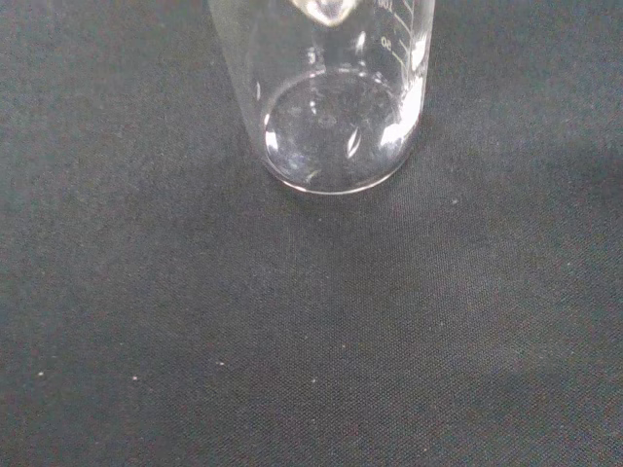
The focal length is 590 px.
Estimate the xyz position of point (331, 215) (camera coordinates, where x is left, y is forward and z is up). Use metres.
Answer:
(-0.006, 0.210, 0.007)

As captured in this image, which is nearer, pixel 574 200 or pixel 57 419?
pixel 57 419

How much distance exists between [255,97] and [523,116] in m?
0.105

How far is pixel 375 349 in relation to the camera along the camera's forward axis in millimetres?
185

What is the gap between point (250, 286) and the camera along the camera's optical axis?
0.653 feet

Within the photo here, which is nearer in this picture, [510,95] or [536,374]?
[536,374]

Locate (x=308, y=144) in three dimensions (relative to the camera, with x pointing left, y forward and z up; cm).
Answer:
(0.2, 19.2, 2.9)

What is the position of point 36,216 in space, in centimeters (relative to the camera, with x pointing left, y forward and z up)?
(10.1, 21.9, 0.7)

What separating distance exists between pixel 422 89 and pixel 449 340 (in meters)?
0.081

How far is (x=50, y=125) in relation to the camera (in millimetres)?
239

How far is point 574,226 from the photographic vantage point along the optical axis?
0.659ft

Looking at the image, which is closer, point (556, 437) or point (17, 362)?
point (556, 437)

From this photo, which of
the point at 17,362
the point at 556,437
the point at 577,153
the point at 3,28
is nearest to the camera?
the point at 556,437

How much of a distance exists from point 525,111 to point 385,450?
0.442ft

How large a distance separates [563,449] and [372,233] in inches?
3.41

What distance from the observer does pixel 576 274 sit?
193mm

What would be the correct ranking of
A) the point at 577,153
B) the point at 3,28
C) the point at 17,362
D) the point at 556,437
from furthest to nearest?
the point at 3,28 → the point at 577,153 → the point at 17,362 → the point at 556,437

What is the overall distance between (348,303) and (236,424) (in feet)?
0.167

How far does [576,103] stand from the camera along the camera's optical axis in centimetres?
22.5

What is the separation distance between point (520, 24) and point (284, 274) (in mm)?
145

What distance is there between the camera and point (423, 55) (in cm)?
18.3

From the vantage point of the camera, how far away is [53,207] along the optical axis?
0.220 meters

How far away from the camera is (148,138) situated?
0.232m
